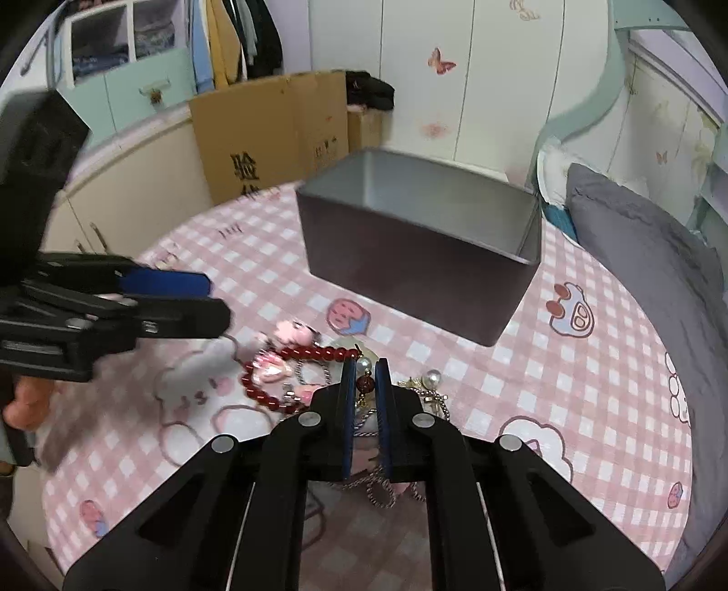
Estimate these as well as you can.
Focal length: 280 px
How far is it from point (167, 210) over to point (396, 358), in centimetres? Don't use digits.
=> Ninety-seven centimetres.
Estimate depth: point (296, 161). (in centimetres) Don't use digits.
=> Seventy-one centimetres.
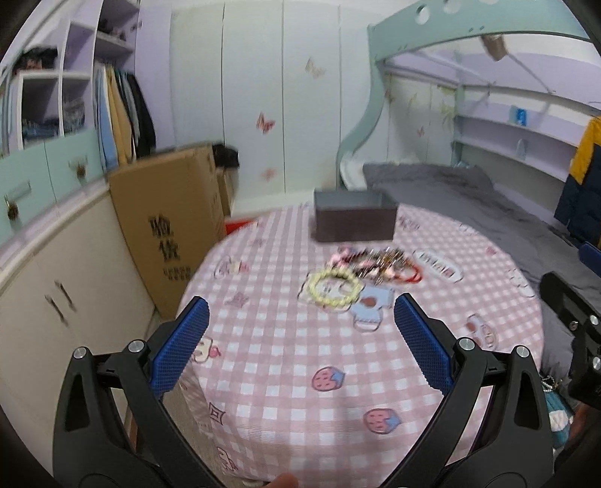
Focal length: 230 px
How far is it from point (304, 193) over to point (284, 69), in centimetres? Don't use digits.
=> Eighty-seven centimetres.
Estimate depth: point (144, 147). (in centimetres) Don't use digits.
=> One hundred seven centimetres.
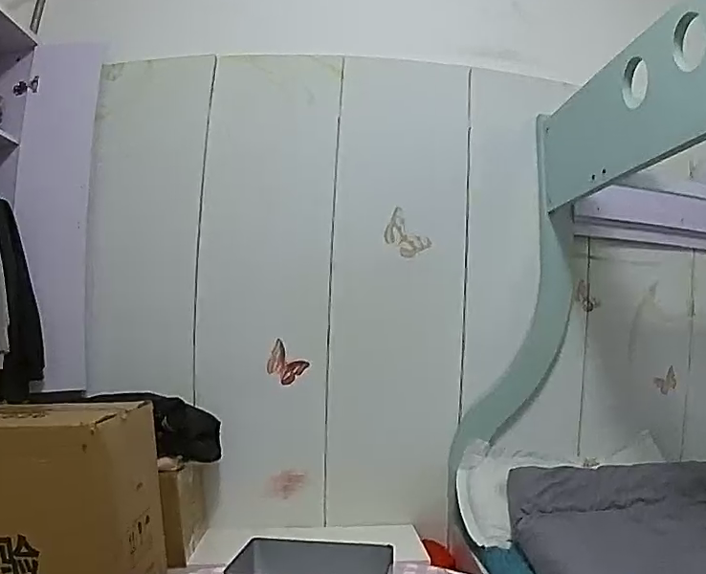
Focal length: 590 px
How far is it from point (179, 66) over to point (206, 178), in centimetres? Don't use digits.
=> Forty-one centimetres.
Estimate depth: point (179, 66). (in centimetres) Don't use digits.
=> One hundred seventy-six centimetres.
